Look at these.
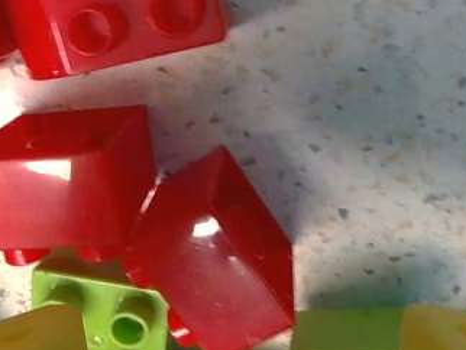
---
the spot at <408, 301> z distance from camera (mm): 145
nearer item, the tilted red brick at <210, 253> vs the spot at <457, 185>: tilted red brick at <210, 253>
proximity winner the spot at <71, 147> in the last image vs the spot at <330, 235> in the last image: spot at <71, 147> in the last image
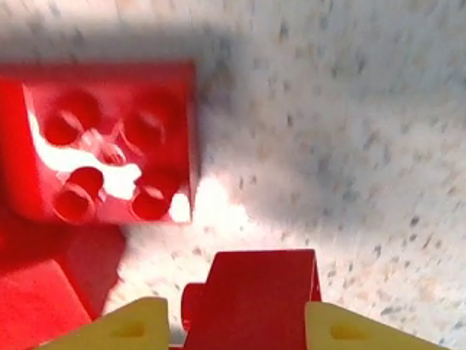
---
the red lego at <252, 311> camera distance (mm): 94
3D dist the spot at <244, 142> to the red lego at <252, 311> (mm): 51
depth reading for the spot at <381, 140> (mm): 134
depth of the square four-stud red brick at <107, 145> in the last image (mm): 117
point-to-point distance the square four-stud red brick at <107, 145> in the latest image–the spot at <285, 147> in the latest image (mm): 43
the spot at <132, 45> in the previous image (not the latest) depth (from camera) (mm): 106
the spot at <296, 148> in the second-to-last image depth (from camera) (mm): 132
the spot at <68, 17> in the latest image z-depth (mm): 124
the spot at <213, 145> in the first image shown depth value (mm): 133
